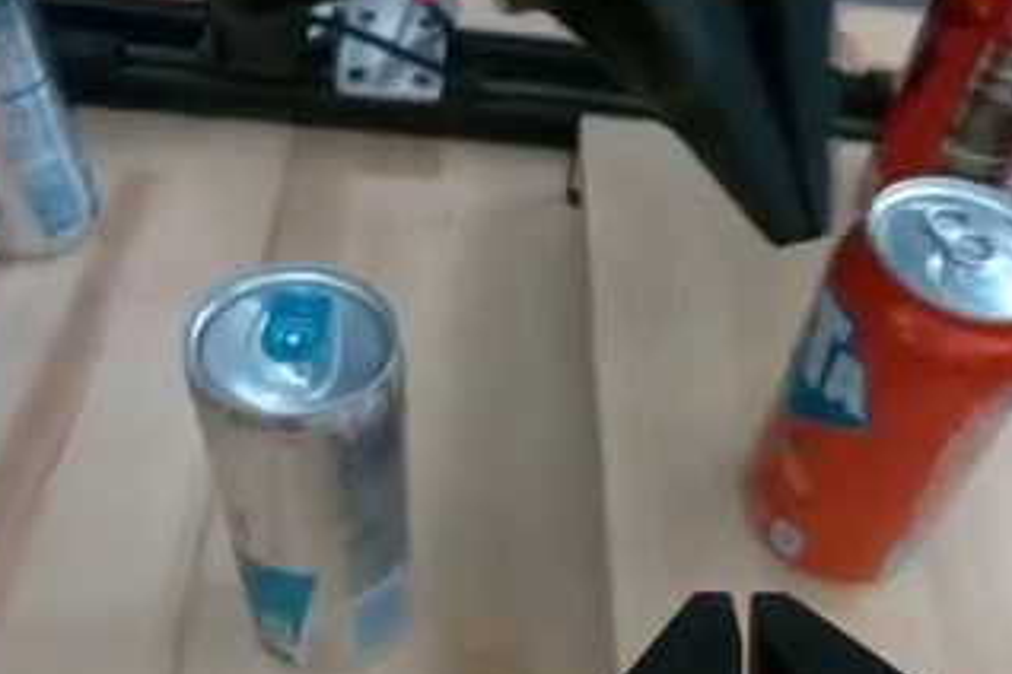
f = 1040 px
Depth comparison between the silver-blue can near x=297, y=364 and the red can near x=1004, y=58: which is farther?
The red can
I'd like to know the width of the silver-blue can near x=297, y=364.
4.7 cm
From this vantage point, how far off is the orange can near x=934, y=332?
25.1 cm
